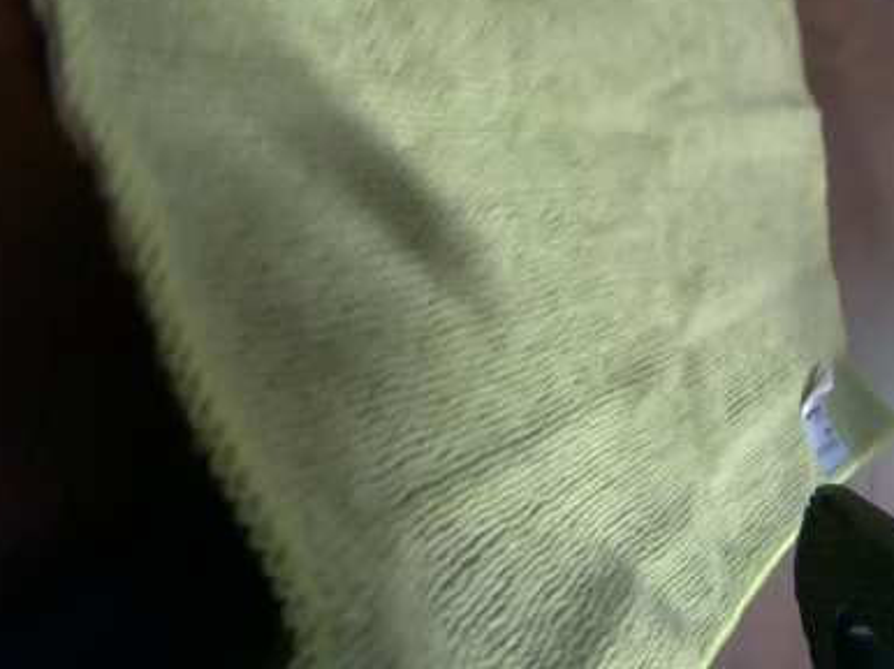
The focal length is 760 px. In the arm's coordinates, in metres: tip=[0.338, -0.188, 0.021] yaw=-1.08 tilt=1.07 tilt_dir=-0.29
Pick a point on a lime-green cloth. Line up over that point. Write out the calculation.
Lime-green cloth: pixel (443, 121)
Going straight down, the gripper lands at: (364, 503)
Gap right in the image ≈ 0.016 m
Gap up in the image ≈ 0.065 m
Image right, in the arm's axes = (cos(yaw), sin(yaw)) = (cos(-1.08), sin(-1.08)) = (0.471, -0.882)
Image up, in the arm's axes = (-sin(yaw), cos(yaw)) = (0.882, 0.471)
Move = gap right × image right + gap up × image up = 0.016 × (0.471, -0.882) + 0.065 × (0.882, 0.471) = (0.065, 0.017) m
New position = tip + move = (0.338, -0.188) + (0.065, 0.017) = (0.403, -0.171) m
Distance to move = √(0.065² + 0.017²) = 0.067 m
Lined up already (within 0.02 m)? 0.067 ≥ 0.02, so no
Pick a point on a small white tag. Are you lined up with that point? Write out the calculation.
Small white tag: pixel (830, 450)
Going straight down, the gripper lands at: (364, 503)
Gap right in the image ≈ 0.226 m
Gap up in the image ≈ 0.001 m
Image right, in the arm's axes = (cos(yaw), sin(yaw)) = (cos(-1.08), sin(-1.08)) = (0.471, -0.882)
Image up, in the arm's axes = (-sin(yaw), cos(yaw)) = (0.882, 0.471)
Move = gap right × image right + gap up × image up = 0.226 × (0.471, -0.882) + 0.001 × (0.882, 0.471) = (0.107, -0.199) m
New position = tip + move = (0.338, -0.188) + (0.107, -0.199) = (0.445, -0.387) m
Distance to move = √(0.107² + (-0.199)²) = 0.226 m
Lined up (within 0.02 m)? 0.226 ≥ 0.02, so no
